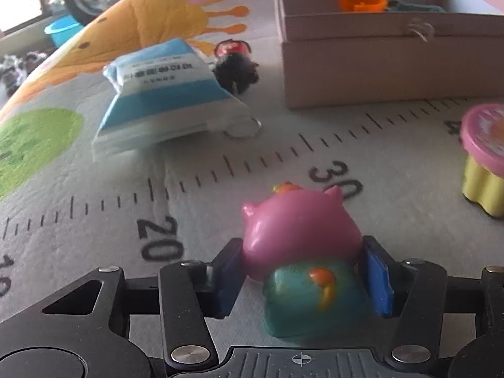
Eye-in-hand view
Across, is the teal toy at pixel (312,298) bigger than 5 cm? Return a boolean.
False

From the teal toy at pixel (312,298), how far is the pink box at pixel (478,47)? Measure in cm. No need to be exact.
22 cm.

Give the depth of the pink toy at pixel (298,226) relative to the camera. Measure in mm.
127 mm.

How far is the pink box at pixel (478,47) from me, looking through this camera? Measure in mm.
241 mm.

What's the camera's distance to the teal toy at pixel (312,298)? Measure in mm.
114 mm.

